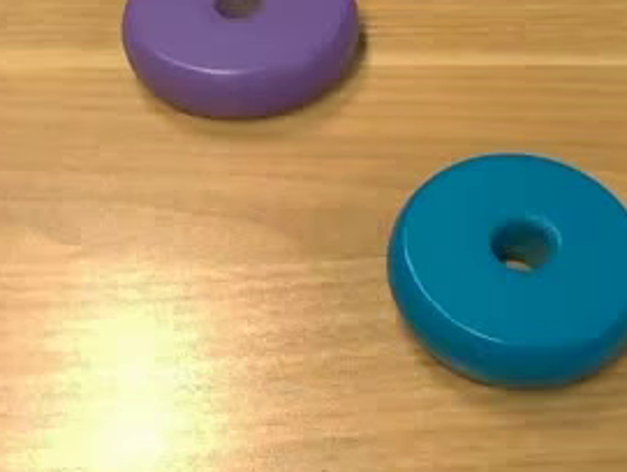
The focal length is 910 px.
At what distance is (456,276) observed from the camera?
22.2 centimetres

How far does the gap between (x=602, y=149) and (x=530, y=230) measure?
5.7 cm

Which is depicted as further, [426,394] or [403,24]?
[403,24]

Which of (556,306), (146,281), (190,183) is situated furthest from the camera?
(190,183)

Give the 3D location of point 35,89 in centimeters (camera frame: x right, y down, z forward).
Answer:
(-8.9, -4.8, 29.7)

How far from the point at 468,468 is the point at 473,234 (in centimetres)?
5.7

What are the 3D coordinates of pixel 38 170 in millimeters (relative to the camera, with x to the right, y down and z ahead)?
(-81, -20, 274)

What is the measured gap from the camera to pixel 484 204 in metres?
0.235

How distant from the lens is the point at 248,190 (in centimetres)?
26.7

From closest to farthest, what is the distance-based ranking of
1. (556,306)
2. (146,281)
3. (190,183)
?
1. (556,306)
2. (146,281)
3. (190,183)

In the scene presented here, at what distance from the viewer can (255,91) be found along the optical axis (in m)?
0.275

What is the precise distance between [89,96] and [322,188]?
86 mm

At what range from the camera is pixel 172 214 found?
0.860 ft

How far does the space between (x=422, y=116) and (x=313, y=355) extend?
92 millimetres

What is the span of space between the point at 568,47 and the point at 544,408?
139 mm

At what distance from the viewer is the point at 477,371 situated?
0.705ft

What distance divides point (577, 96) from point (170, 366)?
15.4 centimetres

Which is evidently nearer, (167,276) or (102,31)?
(167,276)

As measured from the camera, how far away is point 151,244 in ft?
0.839

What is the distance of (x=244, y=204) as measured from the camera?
0.263 m

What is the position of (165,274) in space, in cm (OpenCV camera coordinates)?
(-3.9, 1.0, 24.9)

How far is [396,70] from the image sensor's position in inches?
11.71

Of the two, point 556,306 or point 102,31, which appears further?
point 102,31
